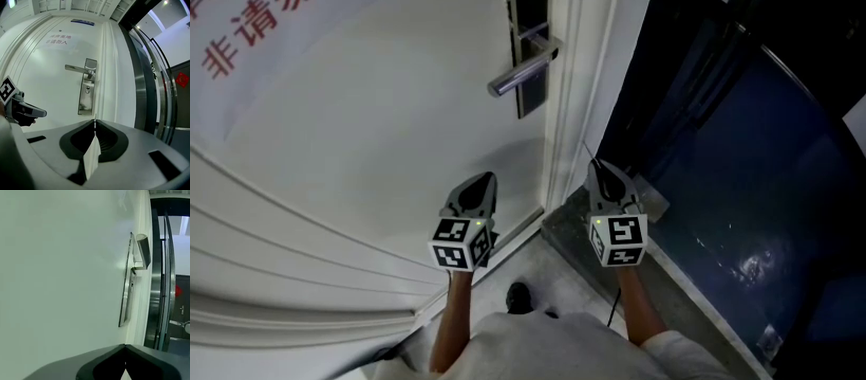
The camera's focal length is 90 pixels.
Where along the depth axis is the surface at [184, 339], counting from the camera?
It's roughly 132.6 centimeters from the lens.
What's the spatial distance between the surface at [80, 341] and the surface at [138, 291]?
My estimate is 25.5 centimeters.
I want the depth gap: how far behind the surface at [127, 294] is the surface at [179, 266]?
184.6 centimeters behind.
